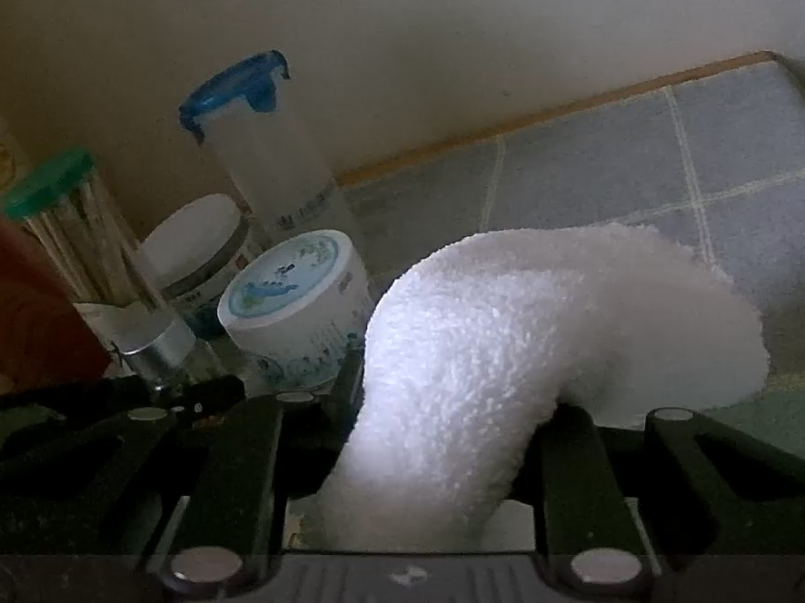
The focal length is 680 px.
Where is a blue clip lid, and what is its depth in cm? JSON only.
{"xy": [252, 78], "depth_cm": 43.5}
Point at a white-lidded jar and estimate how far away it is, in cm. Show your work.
Position in the image: (297, 308)
Edges: (246, 356), (364, 265)
Size in pixels = sqrt((364 - 246)^2 + (356 - 265)^2) = 149 px
Physical size: about 9.0 cm
Depth = focal length * physical size / size in pixels = 680 * 9.0 / 149 = 41.1 cm
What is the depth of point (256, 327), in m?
0.38
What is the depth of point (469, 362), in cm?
9.6
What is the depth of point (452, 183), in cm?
54.9
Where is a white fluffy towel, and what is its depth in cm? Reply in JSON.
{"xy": [611, 320], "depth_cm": 10.7}
